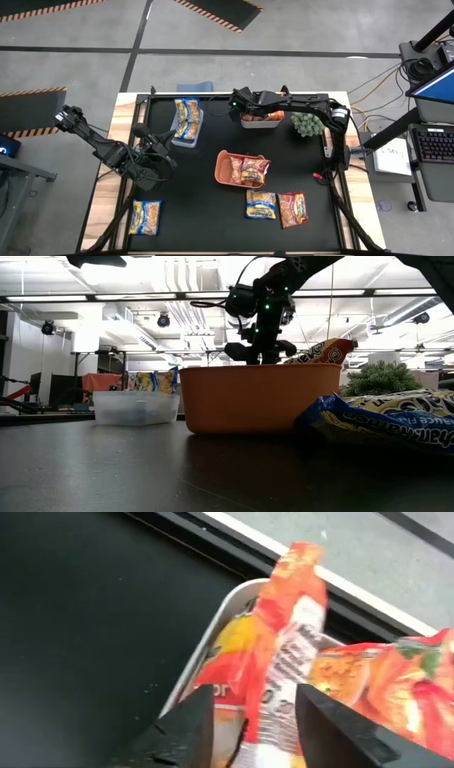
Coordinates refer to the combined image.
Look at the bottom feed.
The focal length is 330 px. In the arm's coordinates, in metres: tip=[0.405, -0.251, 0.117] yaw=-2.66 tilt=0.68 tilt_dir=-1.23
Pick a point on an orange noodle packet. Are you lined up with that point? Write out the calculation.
Orange noodle packet: at (282, 684)
Spot straight below the gripper: (262, 701)
Offset right in the picture ≈ 0.005 m
Offset up in the picture ≈ 0.004 m
Picture right, in the arm's axes = (cos(yaw), sin(yaw)) = (cos(-2.66), sin(-2.66)) = (-0.886, -0.463)
Picture up, in the arm's axes = (-sin(yaw), cos(yaw)) = (0.463, -0.886)
Move = offset right · picture right + offset up · picture up = 0.005 · (-0.886, -0.463) + 0.004 · (0.463, -0.886) = (-0.003, -0.006) m
New position = tip + move = (0.405, -0.251) + (-0.003, -0.006) = (0.402, -0.257) m
Distance to move = √((-0.003)² + (-0.006)²) = 0.007 m
Lined up (within 0.02 m)? 0.007 < 0.02, so yes
